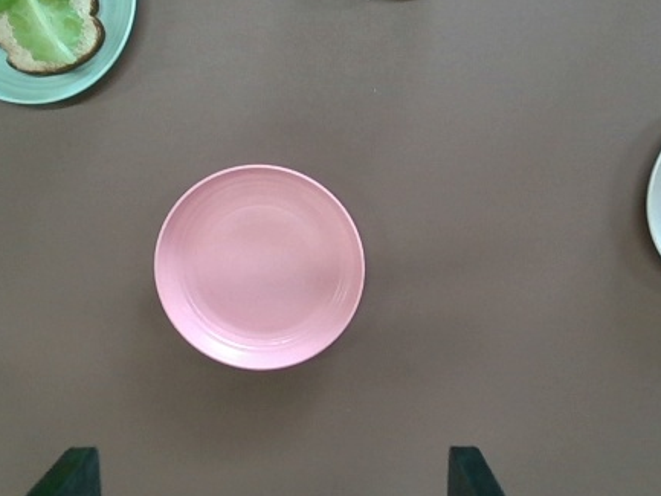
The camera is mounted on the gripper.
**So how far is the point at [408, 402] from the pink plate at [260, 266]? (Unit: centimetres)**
Approximately 20.8 centimetres.

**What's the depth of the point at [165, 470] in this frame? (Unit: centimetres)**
Approximately 62.1 centimetres.

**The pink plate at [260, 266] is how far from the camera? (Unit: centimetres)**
Approximately 58.1 centimetres.

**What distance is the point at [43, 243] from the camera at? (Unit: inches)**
Approximately 22.5 inches.

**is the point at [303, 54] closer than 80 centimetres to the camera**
Yes.

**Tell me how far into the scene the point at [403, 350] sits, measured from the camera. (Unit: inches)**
Approximately 23.8 inches.

